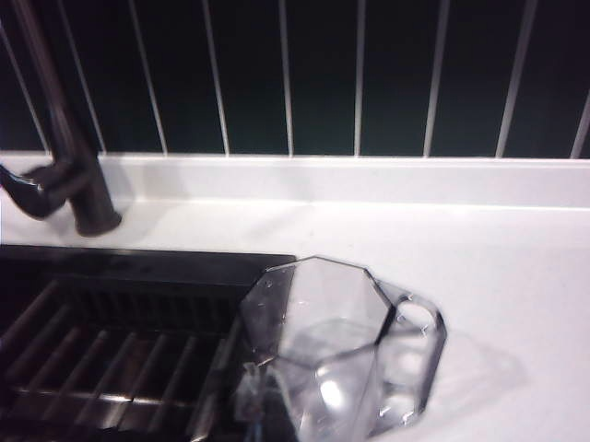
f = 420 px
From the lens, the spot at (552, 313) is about thirty-four centimetres away.
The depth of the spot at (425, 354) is thirty-one centimetres.
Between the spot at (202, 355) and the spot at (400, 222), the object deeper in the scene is the spot at (400, 222).
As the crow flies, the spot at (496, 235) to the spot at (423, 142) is thirteen centimetres.
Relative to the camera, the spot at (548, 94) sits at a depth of forty-two centimetres.
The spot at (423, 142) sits forty-seven centimetres from the camera.
